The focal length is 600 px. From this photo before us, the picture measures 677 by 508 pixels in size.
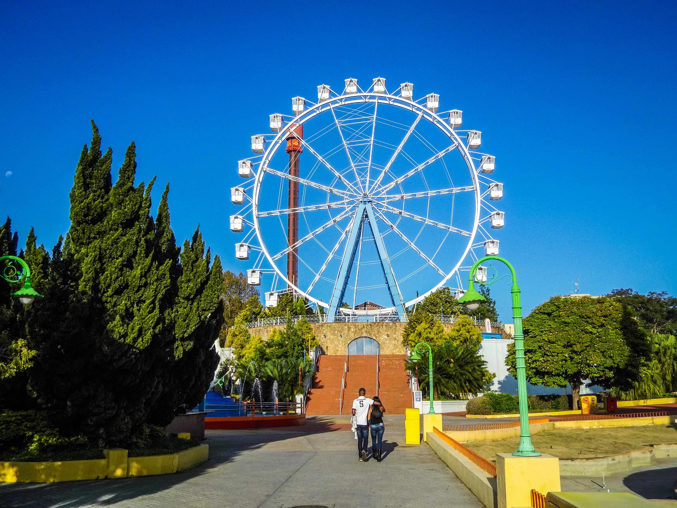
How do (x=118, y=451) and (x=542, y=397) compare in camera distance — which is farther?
(x=542, y=397)

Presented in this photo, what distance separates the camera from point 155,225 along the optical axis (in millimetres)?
12861

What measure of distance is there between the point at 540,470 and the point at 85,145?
966cm

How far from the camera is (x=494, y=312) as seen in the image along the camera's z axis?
7249cm

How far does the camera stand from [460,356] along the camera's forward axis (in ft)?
103

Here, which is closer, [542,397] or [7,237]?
[7,237]

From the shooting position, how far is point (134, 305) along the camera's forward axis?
10759 millimetres

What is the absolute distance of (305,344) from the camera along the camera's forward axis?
125ft

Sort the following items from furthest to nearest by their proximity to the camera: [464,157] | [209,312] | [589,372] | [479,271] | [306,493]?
[464,157] > [589,372] > [479,271] > [209,312] > [306,493]

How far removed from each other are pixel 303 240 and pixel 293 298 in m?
12.7

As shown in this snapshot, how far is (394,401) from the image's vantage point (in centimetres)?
3290

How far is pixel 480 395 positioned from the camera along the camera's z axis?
3572cm

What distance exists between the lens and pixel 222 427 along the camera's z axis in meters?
23.1

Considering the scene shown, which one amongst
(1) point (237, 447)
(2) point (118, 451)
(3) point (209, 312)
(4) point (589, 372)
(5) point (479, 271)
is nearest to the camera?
(2) point (118, 451)

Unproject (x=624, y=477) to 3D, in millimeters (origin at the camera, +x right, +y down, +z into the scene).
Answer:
(6041, 4707, 12599)

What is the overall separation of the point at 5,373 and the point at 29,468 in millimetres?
2548

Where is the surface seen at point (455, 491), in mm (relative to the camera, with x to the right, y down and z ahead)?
(1754, 3552, 8945)

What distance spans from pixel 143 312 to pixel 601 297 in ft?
93.8

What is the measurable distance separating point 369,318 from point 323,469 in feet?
108

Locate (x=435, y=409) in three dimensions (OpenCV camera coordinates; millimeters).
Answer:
(4888, 7842, 30076)

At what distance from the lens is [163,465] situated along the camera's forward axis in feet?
35.2

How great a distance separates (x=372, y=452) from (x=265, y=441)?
5460mm

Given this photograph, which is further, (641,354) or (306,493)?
(641,354)
